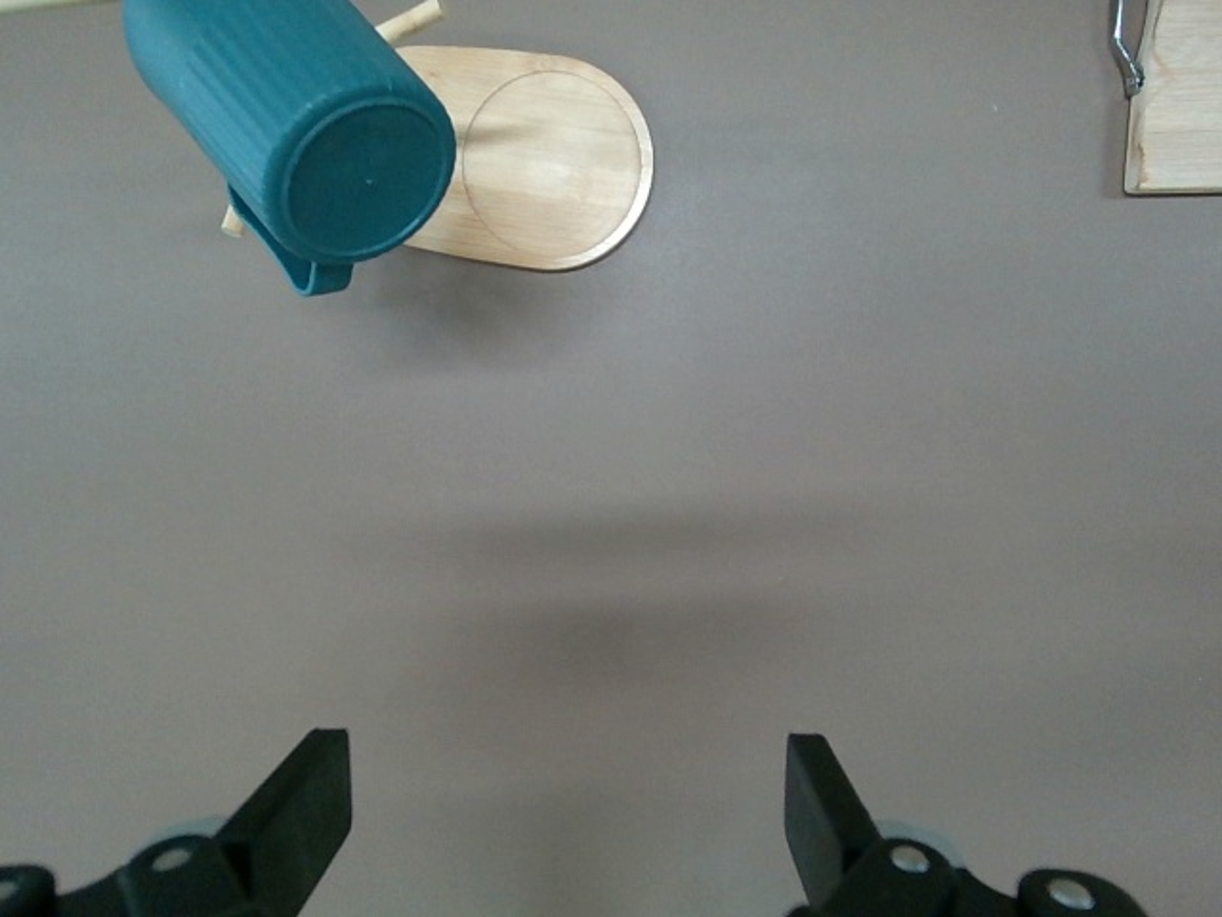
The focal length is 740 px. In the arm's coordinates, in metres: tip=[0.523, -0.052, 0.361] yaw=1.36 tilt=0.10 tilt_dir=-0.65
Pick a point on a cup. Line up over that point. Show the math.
Cup: at (314, 125)
Spot straight below the gripper: (625, 460)
Error right in the picture ≈ -0.088 m
Error up in the picture ≈ 0.157 m
Picture right, in the arm's axes = (cos(yaw), sin(yaw)) = (cos(1.36), sin(1.36)) = (0.209, 0.978)
Picture up, in the arm's axes = (-sin(yaw), cos(yaw)) = (-0.978, 0.209)
Move = error right · picture right + error up · picture up = -0.088 · (0.209, 0.978) + 0.157 · (-0.978, 0.209) = (-0.172, -0.053) m
Goal = tip + move = (0.523, -0.052) + (-0.172, -0.053) = (0.351, -0.105) m
Length of the move = √((-0.172)² + (-0.053)²) = 0.180 m
Lined up before the move (within 0.02 m)? 0.180 ≥ 0.02, so no
